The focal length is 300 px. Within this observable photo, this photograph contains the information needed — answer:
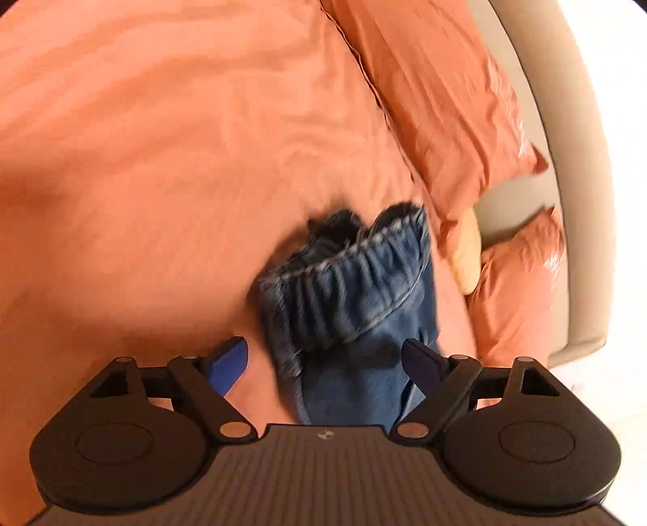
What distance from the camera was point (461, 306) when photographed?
0.642m

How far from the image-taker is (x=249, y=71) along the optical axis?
0.181 metres

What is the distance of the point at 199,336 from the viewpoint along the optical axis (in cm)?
12.2

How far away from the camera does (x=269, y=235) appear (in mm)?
171

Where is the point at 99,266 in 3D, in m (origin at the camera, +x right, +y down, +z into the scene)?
(-0.085, -0.001, 0.089)

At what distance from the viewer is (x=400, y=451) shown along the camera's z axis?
0.053m

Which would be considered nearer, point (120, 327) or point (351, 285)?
point (120, 327)

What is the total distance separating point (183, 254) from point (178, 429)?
8.4cm

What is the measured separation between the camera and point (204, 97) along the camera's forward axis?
14.4 centimetres

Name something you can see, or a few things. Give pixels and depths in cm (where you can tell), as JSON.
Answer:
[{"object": "beige padded headboard", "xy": [582, 202]}, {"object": "cream cushion", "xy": [467, 251], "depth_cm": 60.9}, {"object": "orange bed sheet", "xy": [142, 162], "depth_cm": 10.8}]

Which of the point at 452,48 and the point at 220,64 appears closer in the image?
the point at 220,64

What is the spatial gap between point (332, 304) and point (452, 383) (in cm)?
7.2

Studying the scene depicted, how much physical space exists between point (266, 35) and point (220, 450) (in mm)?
301

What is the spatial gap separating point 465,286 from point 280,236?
596 millimetres

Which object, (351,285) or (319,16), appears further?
(319,16)

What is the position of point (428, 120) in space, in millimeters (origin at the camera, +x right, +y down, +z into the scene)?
(188, -262, 454)

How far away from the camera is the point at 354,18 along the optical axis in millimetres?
378

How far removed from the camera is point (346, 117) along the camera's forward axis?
313 mm
